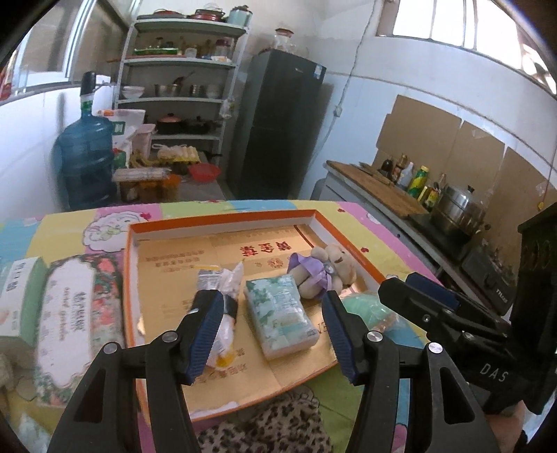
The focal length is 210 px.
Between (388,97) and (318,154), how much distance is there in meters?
0.962

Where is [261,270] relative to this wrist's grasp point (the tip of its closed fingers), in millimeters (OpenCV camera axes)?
(-16, 6, 136)

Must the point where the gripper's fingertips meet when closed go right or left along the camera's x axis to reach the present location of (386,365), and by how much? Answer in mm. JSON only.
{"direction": "right", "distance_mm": 40}

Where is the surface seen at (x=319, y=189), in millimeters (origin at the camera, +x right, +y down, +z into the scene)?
(333, -363, 1549)

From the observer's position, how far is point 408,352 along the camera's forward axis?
0.219 ft

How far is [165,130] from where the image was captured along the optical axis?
4.986ft

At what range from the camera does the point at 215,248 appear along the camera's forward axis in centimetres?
27.8

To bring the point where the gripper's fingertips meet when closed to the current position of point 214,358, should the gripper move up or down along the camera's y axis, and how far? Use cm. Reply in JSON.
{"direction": "down", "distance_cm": 6.0}

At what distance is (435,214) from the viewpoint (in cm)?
78.3

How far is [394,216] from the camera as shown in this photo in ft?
2.709

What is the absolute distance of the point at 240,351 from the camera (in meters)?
0.176

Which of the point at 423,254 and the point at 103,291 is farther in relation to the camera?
the point at 423,254

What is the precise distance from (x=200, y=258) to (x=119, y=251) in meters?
0.113

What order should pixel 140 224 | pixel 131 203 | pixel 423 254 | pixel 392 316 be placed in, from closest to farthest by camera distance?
pixel 392 316
pixel 140 224
pixel 423 254
pixel 131 203

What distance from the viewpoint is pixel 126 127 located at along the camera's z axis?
2.868ft

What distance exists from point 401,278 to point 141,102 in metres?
2.185

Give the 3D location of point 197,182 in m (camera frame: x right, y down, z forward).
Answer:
(-0.408, -0.297, 1.069)

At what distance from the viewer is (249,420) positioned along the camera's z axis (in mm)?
119

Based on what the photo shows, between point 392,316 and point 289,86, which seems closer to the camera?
point 392,316

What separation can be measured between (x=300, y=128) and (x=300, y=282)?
1951 mm

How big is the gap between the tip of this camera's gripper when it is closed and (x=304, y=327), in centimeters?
7.3

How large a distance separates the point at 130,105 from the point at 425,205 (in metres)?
2.419

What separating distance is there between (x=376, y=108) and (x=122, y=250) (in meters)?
1.841

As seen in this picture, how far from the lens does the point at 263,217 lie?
327mm

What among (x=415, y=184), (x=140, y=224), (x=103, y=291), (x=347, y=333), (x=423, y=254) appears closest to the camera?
(x=347, y=333)

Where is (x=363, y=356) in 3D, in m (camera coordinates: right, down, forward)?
(0.035, 0.046, 0.069)

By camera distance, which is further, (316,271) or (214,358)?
(316,271)
